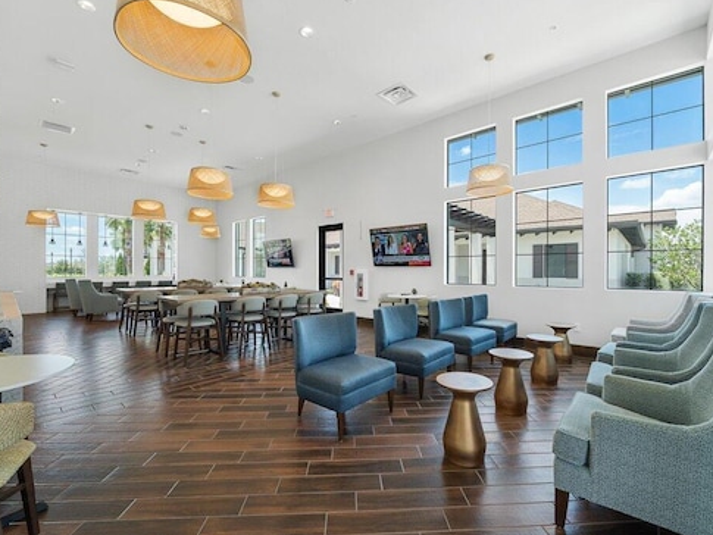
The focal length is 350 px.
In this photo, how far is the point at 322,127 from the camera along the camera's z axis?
287 inches

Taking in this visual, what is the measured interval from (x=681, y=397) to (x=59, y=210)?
13.2 meters

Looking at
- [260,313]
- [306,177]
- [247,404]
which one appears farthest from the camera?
[306,177]

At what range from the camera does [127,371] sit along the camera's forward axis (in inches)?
173

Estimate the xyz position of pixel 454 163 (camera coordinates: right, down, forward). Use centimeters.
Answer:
(195, -202, 685)

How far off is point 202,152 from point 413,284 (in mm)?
6096

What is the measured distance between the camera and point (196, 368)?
14.8 ft

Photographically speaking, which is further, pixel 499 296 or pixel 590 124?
pixel 499 296

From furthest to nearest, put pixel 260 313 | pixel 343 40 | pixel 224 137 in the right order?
pixel 224 137 > pixel 260 313 > pixel 343 40

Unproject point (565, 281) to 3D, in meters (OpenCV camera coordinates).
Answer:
(3.26, 0.22, 5.38)

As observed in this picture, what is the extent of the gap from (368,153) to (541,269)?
4.60 meters

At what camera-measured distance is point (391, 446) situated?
2.52 metres

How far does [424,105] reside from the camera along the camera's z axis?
20.9 feet

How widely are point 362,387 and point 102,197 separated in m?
11.4

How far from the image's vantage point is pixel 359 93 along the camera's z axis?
19.3 feet

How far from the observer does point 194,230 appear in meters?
12.6

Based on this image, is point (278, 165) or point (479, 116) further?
point (278, 165)

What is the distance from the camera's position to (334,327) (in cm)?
323

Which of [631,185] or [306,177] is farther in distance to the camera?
[306,177]

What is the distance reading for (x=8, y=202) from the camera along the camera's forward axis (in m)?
9.40

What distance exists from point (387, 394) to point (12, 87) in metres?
7.30

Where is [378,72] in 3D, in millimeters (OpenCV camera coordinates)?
(343, -2874, 5227)

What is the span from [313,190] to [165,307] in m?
5.19
